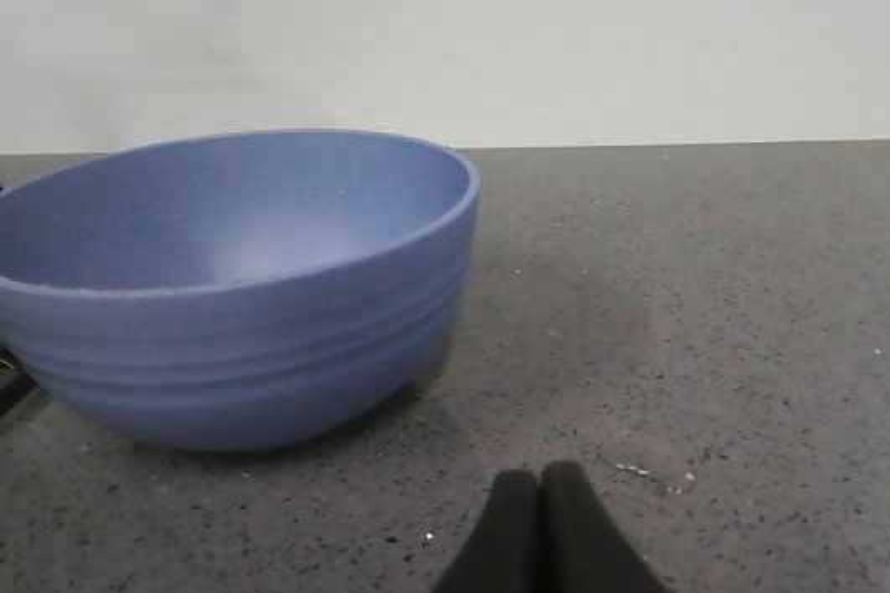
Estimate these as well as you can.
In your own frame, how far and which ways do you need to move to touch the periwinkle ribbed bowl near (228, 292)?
left 7.1 centimetres; up 0.8 centimetres; forward 7.9 centimetres
